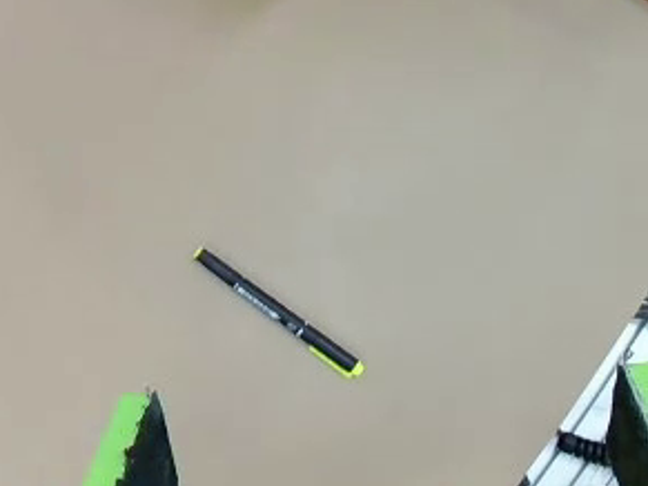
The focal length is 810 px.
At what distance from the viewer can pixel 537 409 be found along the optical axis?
1.777 ft

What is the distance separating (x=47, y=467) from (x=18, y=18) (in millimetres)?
316

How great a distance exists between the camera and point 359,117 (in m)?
0.556

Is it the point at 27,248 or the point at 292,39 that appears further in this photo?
the point at 292,39

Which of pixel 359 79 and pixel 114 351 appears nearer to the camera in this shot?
pixel 114 351

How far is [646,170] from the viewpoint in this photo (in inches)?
22.54

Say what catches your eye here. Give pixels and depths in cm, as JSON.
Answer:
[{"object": "desk", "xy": [67, 101], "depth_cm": 53.8}]

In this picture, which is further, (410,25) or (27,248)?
(410,25)

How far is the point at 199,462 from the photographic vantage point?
518 millimetres

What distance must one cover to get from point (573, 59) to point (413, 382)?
268mm

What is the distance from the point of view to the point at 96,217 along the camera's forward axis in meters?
0.531

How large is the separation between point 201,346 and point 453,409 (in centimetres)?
17.4

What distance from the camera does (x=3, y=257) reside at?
0.522 meters

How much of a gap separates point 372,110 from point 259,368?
0.637ft

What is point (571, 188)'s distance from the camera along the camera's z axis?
56.5 centimetres

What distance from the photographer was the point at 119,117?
54.1 cm

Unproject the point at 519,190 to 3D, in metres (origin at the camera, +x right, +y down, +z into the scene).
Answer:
(0.139, -0.036, 0.561)

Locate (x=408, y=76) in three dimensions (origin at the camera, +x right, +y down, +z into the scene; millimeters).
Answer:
(60, -117, 563)
